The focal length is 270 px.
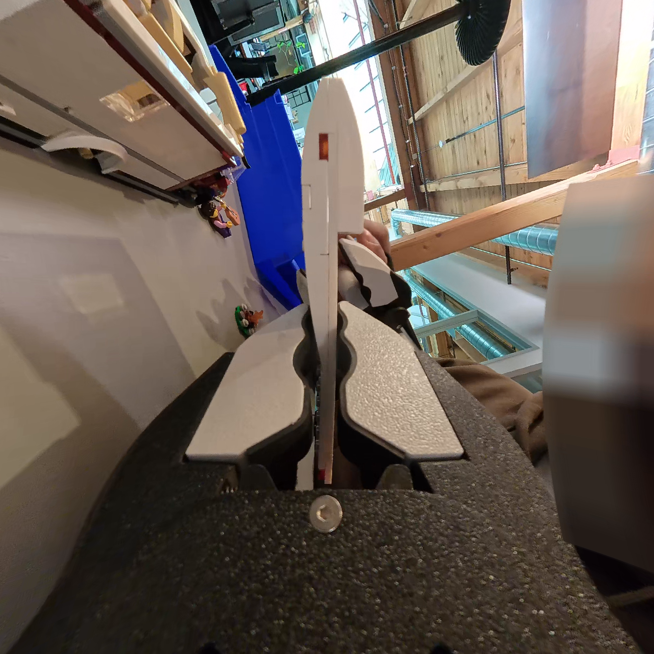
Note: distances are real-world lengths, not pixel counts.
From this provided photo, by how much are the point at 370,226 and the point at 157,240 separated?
18.8 centimetres

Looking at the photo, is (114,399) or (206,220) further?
(206,220)

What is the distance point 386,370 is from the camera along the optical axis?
0.087m

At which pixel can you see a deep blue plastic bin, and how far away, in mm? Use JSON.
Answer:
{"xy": [272, 212], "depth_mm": 374}

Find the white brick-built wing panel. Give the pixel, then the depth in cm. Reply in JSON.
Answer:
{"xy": [330, 184], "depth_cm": 9.4}

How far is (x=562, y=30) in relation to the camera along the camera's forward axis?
156.3cm

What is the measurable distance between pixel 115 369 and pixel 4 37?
0.348 ft

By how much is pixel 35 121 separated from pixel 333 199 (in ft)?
0.377

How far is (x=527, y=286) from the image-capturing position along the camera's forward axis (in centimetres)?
336.7

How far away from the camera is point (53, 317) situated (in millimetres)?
100

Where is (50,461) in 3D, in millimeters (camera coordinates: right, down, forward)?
(-87, 42, 86)

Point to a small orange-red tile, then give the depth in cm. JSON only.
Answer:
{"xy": [323, 151], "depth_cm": 9.1}

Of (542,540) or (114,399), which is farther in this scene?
(114,399)

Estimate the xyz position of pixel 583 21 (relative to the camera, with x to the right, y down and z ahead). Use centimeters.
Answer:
(144.4, -171.8, 154.6)

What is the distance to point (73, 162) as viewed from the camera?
0.429 ft

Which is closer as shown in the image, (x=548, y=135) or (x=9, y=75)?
(x=9, y=75)

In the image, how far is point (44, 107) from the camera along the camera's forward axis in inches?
3.83

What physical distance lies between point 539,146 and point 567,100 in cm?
25.9

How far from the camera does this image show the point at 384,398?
7.7 cm

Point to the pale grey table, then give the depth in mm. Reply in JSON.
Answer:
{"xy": [106, 318], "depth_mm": 122}

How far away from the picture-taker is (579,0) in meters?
1.514
